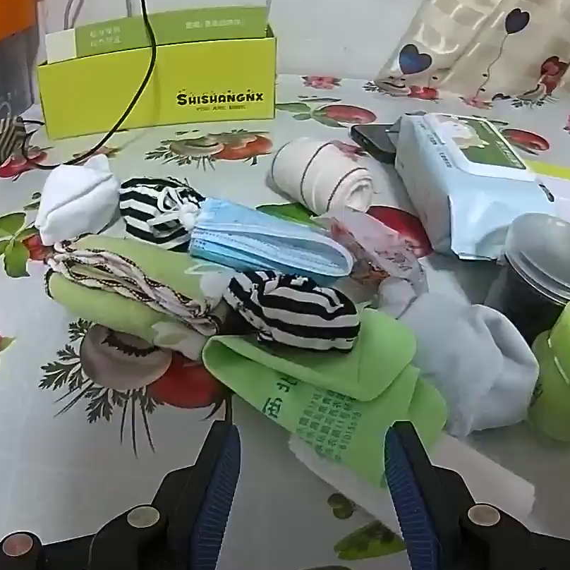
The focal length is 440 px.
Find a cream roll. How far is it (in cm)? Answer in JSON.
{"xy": [322, 178], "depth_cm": 28.0}
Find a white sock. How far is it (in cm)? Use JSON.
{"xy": [74, 199], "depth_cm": 24.4}
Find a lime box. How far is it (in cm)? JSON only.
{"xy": [162, 90], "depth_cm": 40.1}
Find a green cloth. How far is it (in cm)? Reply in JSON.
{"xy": [347, 393], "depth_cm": 16.6}
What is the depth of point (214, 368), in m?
0.190
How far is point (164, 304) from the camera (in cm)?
19.4
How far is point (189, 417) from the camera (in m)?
0.193
